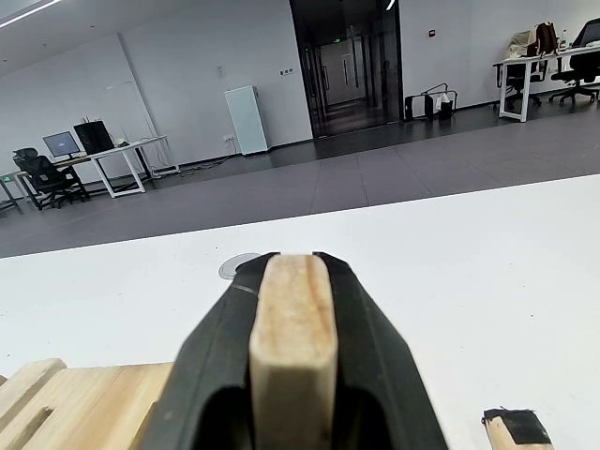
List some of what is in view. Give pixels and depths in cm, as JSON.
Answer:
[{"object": "crossbar", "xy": [292, 348], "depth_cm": 6.1}]

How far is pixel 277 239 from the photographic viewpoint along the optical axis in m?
0.384

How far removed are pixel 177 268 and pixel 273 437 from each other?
343 millimetres

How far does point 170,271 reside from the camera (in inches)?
14.36

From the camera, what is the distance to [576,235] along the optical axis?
0.885 feet

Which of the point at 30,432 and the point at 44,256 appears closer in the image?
the point at 30,432

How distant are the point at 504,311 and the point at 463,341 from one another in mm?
45

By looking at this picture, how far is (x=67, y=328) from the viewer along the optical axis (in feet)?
0.980

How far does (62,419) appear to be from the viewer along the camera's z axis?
16.9cm

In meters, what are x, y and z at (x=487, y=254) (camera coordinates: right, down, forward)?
(0.179, 0.013, 0.272)

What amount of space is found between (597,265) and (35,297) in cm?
61.9

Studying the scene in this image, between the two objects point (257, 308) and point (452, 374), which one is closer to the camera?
point (257, 308)

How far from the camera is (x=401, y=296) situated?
0.243 meters

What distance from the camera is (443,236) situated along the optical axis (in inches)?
12.31

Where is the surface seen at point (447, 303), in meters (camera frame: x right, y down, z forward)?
(0.118, 0.050, 0.226)

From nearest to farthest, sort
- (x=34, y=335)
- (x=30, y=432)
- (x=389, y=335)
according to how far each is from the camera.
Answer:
1. (x=389, y=335)
2. (x=30, y=432)
3. (x=34, y=335)

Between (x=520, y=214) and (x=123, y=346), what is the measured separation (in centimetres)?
43.2

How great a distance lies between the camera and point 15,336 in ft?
1.003
